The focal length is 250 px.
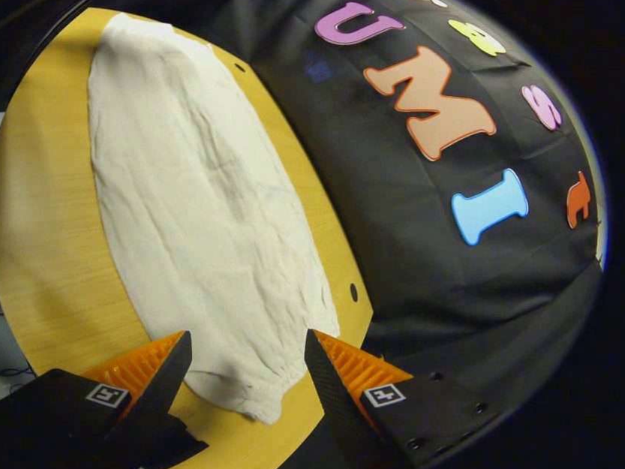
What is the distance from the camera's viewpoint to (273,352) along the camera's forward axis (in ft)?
0.784

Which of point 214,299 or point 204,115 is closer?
point 214,299

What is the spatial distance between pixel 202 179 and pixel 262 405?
0.286 meters

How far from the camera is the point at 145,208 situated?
16.3 centimetres

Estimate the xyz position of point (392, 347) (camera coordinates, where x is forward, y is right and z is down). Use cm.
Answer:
(76.0, 31.7, 45.4)

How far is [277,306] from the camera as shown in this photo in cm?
27.8

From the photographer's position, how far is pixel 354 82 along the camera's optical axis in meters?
0.624

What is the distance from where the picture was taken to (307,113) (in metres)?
0.736

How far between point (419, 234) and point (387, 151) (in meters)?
0.286

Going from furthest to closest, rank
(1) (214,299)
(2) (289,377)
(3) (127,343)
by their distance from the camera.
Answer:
(2) (289,377), (1) (214,299), (3) (127,343)

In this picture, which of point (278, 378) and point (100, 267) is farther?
point (278, 378)

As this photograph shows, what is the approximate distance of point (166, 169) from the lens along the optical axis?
19.4cm

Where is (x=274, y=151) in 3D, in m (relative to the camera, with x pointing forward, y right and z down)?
(0.501, -0.075, -0.208)

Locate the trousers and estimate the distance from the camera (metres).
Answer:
(202, 211), 0.222 metres

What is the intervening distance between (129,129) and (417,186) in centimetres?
69.3

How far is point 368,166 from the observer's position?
68.9cm

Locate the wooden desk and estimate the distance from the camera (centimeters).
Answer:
[46, 257], 7.7 centimeters

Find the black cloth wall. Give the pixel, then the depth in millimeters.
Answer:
(413, 273), 696 millimeters

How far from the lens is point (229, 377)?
0.175 m

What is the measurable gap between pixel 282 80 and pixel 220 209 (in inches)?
31.03
